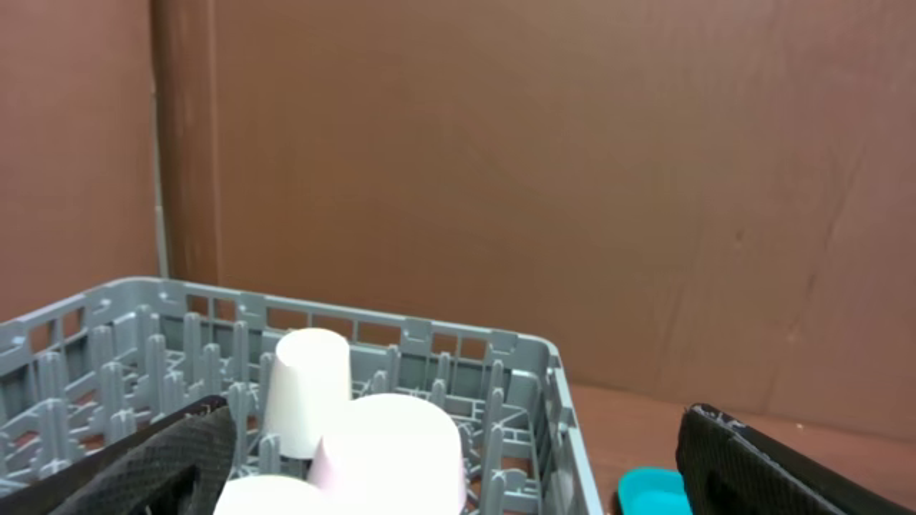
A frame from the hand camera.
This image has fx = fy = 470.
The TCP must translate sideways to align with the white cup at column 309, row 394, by 4.5 inches to the left.
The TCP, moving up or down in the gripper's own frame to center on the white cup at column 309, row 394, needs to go 7.0 inches down.
